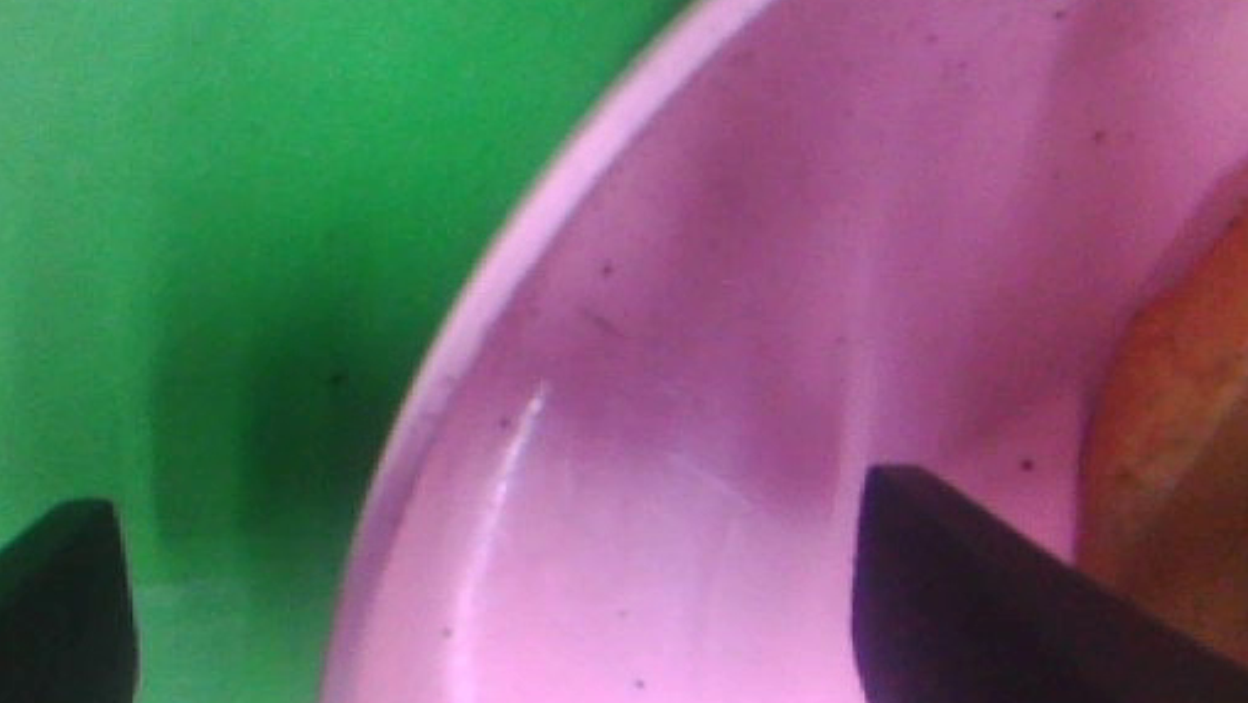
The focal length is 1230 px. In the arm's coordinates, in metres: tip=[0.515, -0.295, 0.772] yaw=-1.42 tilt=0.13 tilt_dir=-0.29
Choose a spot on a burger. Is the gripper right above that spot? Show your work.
Burger: pixel (1185, 446)
Going straight down, the gripper lands at: (465, 544)
Offset right in the image ≈ 0.070 m
Offset up in the image ≈ 0.013 m
Image right, in the arm's axes = (cos(yaw), sin(yaw)) = (cos(-1.42), sin(-1.42)) = (0.150, -0.989)
Image up, in the arm's axes = (-sin(yaw), cos(yaw)) = (0.989, 0.150)
Move = offset right × image right + offset up × image up = 0.070 × (0.150, -0.989) + 0.013 × (0.989, 0.150) = (0.023, -0.067) m
Target = tip + move = (0.515, -0.295) + (0.023, -0.067) = (0.538, -0.362) m
Length of the move = √(0.023² + (-0.067)²) = 0.071 m
Lined up (within 0.02 m)? 0.071 ≥ 0.02, so no
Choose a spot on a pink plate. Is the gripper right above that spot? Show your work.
Pink plate: pixel (664, 519)
Going straight down, the gripper lands at: (465, 544)
Offset right in the image ≈ 0.021 m
Offset up in the image ≈ 0.003 m
Image right, in the arm's axes = (cos(yaw), sin(yaw)) = (cos(-1.42), sin(-1.42)) = (0.150, -0.989)
Image up, in the arm's axes = (-sin(yaw), cos(yaw)) = (0.989, 0.150)
Move = offset right × image right + offset up × image up = 0.021 × (0.150, -0.989) + 0.003 × (0.989, 0.150) = (0.006, -0.020) m
Target = tip + move = (0.515, -0.295) + (0.006, -0.020) = (0.521, -0.315) m
Length of the move = √(0.006² + (-0.020)²) = 0.021 m
Lined up (within 0.02 m)? 0.021 ≥ 0.02, so no
